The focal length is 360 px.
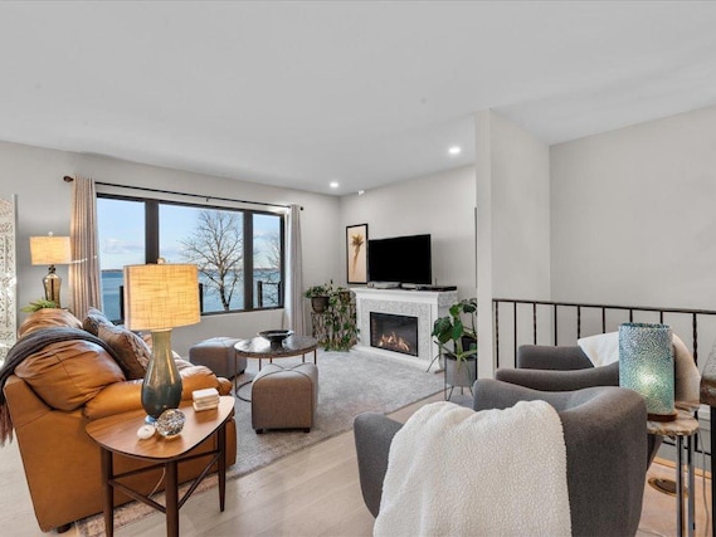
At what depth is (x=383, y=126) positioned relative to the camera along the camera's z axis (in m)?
3.32

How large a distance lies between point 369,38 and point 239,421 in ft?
9.45

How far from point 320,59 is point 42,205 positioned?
11.3ft

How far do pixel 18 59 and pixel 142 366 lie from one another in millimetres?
2005

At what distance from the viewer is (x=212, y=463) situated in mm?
1724

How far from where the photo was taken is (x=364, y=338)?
5.41 metres

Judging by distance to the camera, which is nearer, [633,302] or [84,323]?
[84,323]

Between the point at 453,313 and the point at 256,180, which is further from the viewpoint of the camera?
the point at 256,180

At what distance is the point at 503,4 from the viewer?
1.79m

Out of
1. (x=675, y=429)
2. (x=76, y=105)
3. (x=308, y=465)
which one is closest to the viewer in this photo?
(x=675, y=429)

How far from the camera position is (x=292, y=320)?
5635 millimetres

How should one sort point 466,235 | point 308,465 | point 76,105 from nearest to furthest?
1. point 308,465
2. point 76,105
3. point 466,235

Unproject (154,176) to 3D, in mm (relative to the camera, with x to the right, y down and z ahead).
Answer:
(-2519, -1133, 4484)

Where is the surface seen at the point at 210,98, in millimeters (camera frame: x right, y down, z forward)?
(-1104, -1272, 2721)

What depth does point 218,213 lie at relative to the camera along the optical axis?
17.2ft

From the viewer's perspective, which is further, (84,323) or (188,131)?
(188,131)

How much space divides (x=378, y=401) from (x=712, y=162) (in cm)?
342

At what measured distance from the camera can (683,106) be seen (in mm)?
2951

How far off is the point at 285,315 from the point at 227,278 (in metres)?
1.04

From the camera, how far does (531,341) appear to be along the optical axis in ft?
11.6

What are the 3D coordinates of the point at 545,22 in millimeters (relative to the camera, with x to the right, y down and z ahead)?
(988, -1299, 1917)

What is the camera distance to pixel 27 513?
1.88 meters

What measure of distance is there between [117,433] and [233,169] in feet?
12.2
